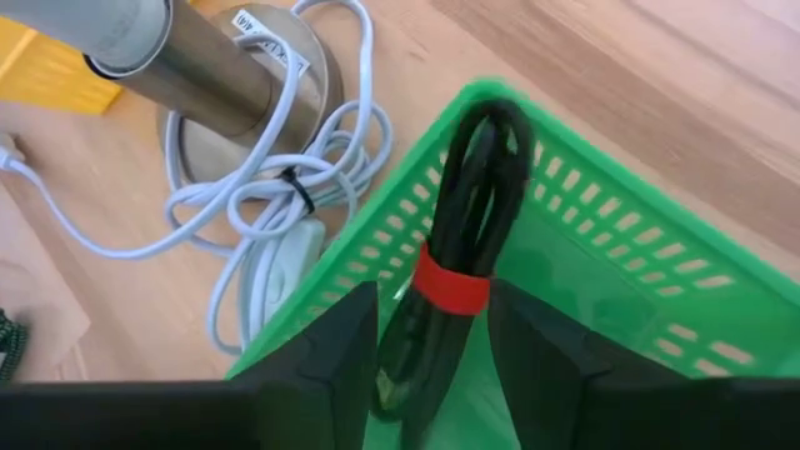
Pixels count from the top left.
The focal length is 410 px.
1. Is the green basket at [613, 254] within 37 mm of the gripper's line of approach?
Nope.
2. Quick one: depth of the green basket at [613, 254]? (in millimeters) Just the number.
147
